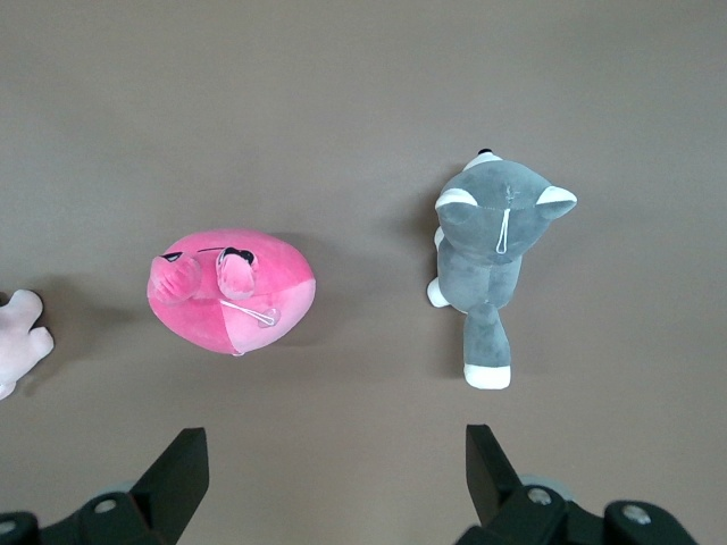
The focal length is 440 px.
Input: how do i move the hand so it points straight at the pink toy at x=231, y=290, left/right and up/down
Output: left 0.113m, up 0.016m
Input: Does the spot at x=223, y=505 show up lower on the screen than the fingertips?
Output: yes
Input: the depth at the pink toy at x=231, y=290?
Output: around 0.409m
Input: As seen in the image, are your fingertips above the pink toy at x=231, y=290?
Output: no
